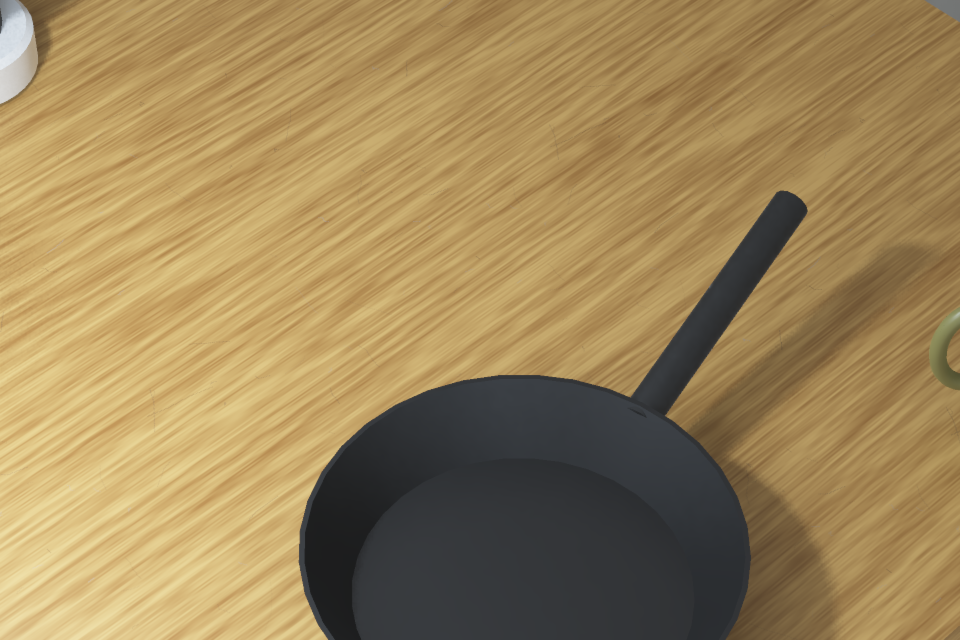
1. Quick sanity check: the spot at (155, 561) more than 2 m out from the camera?
No
2. Please tell me the depth of the spot at (730, 502) as seen from the camera.
Approx. 1.43 m
3. Work out how far the spot at (0, 559) is from the camera's viewpoint.
Approx. 1.46 m
4. Work out how far the spot at (734, 412) is from the camera's viewpoint.
Approx. 1.53 m
5. Checking: how far is the spot at (616, 523) from my camera right now?
Approx. 1.47 m
